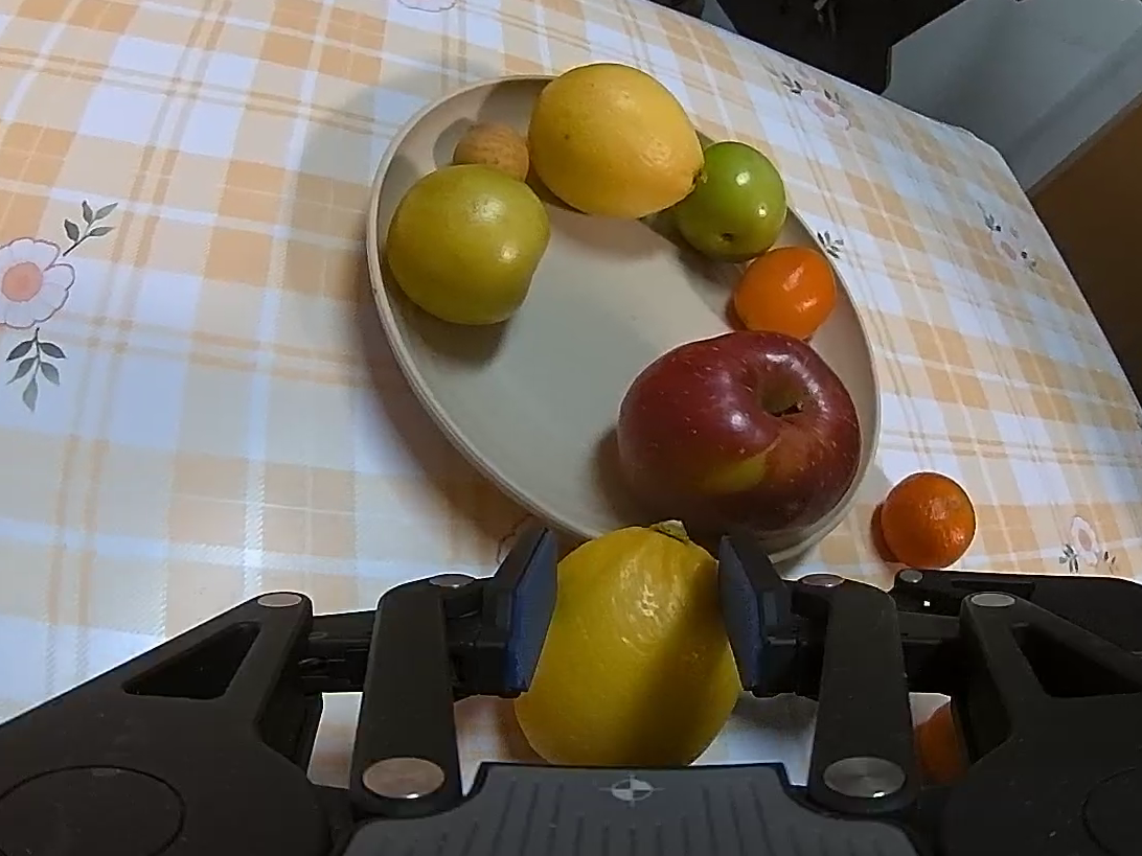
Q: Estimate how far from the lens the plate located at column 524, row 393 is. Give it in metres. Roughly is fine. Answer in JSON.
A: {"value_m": 0.24}
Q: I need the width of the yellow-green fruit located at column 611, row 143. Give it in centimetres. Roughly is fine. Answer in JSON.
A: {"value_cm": 6}
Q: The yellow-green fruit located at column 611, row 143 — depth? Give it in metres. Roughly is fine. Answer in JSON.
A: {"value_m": 0.26}
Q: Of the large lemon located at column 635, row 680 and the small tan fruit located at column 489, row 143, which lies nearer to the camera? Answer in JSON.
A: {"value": "large lemon"}
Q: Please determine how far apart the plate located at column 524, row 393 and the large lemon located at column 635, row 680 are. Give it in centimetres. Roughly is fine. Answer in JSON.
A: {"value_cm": 11}
